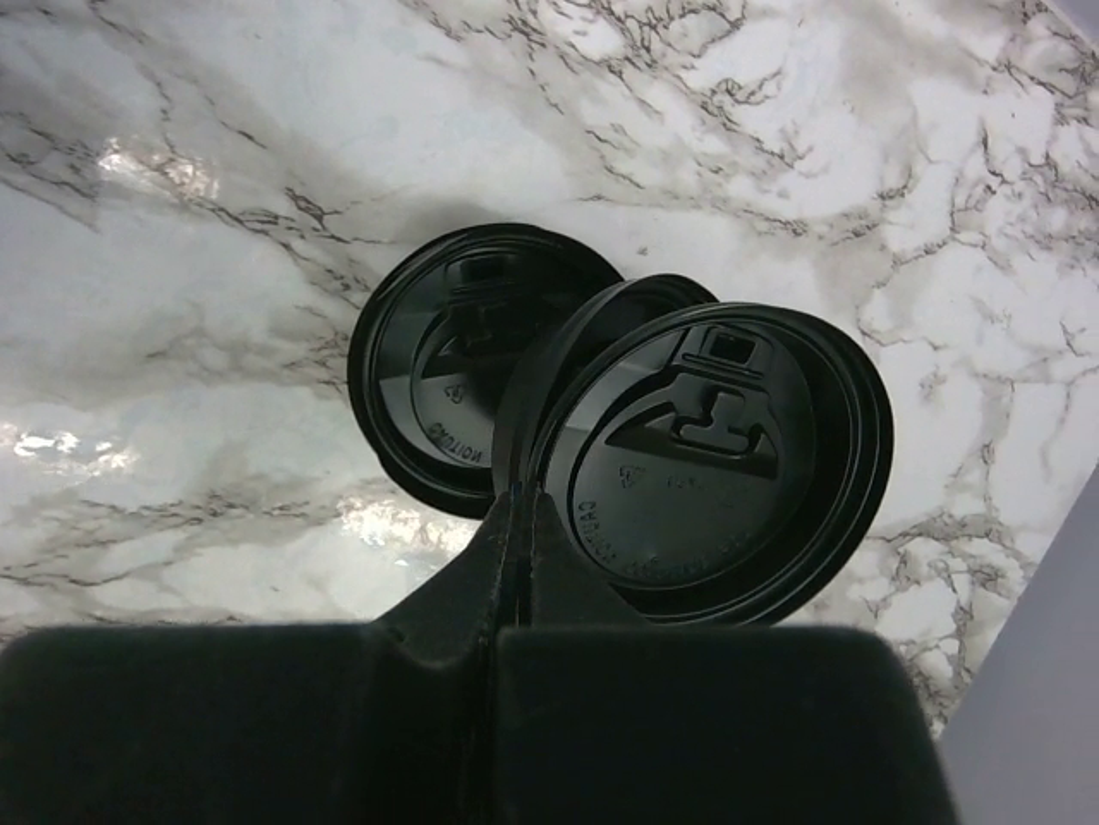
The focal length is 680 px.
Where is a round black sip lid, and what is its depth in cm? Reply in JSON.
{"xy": [443, 327], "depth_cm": 20.5}
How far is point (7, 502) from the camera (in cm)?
21.6
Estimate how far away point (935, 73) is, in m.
0.274
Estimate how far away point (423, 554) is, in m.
0.266
